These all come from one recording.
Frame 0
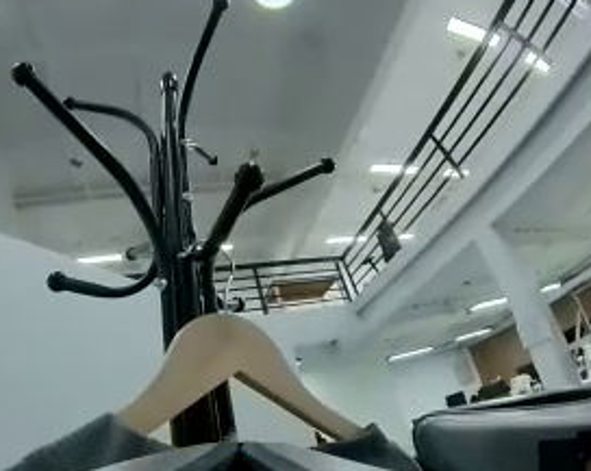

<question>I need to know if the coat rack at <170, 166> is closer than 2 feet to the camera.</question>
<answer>yes</answer>
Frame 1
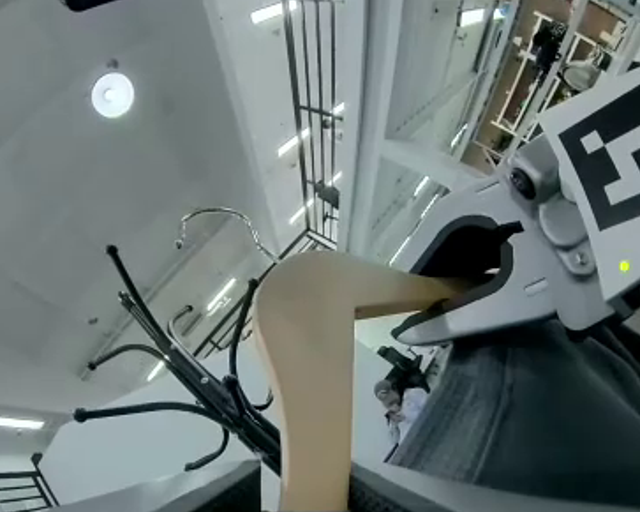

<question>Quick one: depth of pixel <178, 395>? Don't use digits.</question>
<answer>seven feet</answer>
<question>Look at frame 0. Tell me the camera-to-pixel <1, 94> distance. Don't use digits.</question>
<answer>eleven feet</answer>
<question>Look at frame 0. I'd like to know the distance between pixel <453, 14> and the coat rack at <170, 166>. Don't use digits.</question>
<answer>eighteen feet</answer>
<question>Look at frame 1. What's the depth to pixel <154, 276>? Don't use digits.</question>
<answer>sixteen feet</answer>
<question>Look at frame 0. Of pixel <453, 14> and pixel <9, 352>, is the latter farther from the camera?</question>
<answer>no</answer>
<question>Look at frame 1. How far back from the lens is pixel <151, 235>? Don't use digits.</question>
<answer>fifteen feet</answer>
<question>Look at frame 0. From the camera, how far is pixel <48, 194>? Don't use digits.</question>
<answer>fifteen feet</answer>
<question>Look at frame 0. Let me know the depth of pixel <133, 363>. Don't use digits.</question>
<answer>seven feet</answer>
